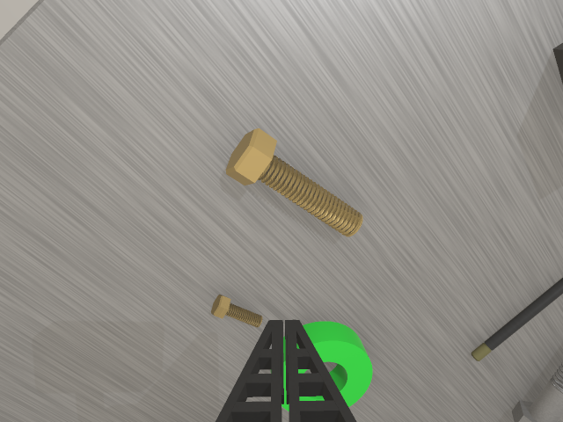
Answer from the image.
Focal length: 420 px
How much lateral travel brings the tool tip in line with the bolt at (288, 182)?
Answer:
right: 0.004 m
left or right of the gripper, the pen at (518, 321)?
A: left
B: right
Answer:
B
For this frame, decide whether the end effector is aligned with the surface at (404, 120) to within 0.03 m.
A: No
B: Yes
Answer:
A
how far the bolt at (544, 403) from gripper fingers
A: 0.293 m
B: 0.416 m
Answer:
A
